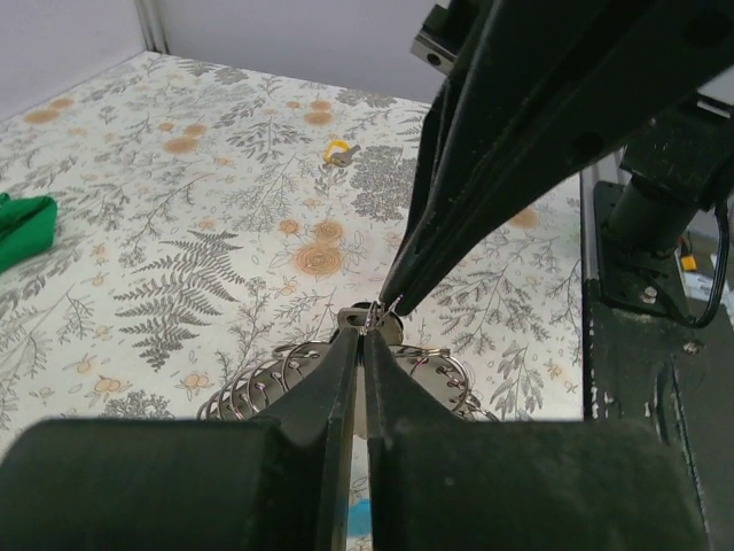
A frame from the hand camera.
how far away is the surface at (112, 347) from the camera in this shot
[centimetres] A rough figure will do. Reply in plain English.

Along the camera's viewing axis, the surface at (112, 347) is 33cm out.

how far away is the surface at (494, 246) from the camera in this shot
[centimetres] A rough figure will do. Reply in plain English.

Along the camera's viewing axis, the surface at (494, 246) is 43cm out.

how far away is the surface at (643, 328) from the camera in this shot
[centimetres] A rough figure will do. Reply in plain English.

Along the camera's viewing axis, the surface at (643, 328) is 37cm out.

